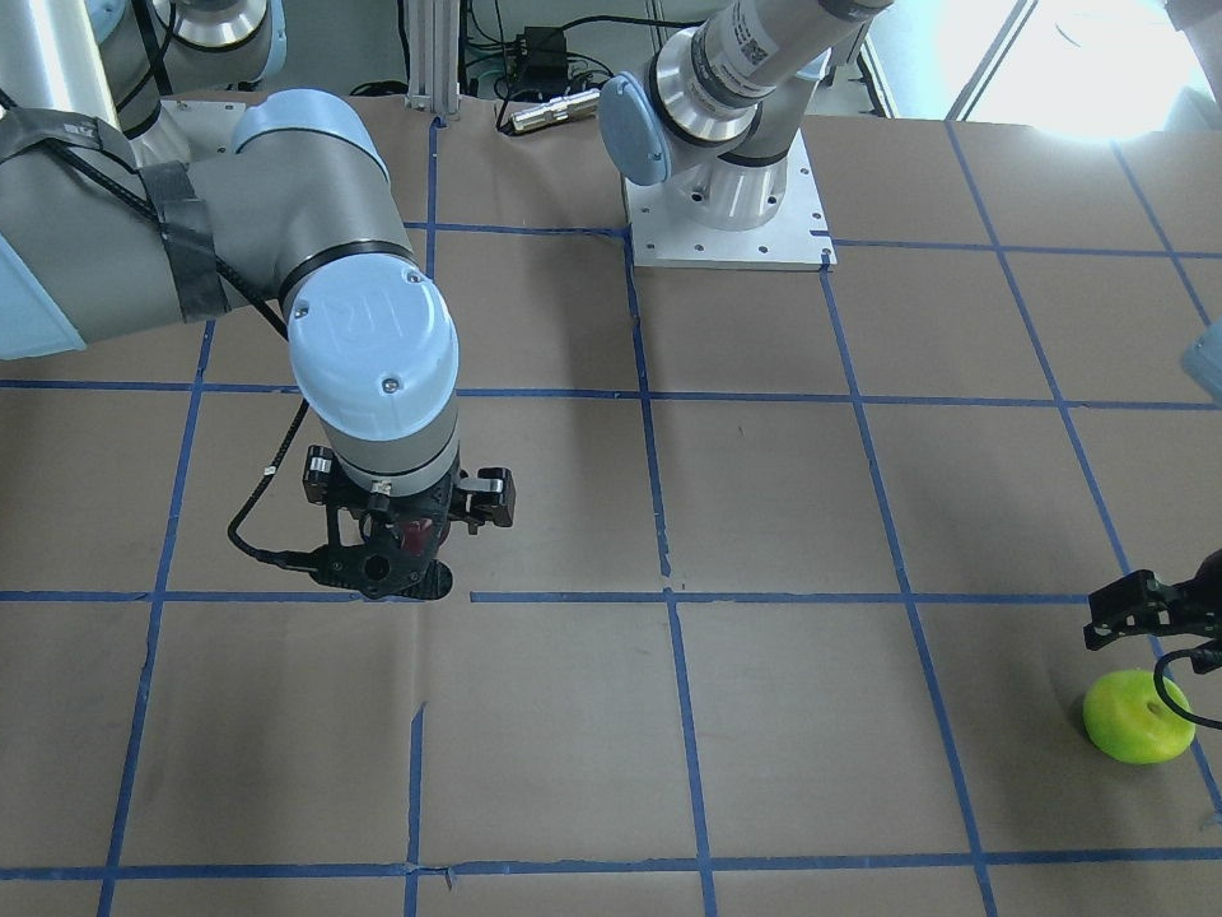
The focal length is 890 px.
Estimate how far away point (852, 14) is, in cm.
68.4
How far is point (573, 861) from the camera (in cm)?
74.2
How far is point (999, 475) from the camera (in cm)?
94.9
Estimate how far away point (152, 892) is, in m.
0.715
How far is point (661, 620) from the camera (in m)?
0.856
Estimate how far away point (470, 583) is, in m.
0.864
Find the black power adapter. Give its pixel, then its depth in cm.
(537, 57), 228.6 cm
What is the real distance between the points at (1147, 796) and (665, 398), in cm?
57.5
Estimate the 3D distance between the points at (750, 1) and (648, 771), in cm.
66.6
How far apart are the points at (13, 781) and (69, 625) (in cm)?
14.0
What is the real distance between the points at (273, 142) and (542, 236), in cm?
67.3
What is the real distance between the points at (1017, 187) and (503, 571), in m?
0.891
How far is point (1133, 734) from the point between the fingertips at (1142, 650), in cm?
7.6
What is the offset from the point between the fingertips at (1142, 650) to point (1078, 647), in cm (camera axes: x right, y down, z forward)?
2.1, 2.1, 11.4
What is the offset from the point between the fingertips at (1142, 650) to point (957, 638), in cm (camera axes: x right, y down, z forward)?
-9.7, 1.2, 11.3
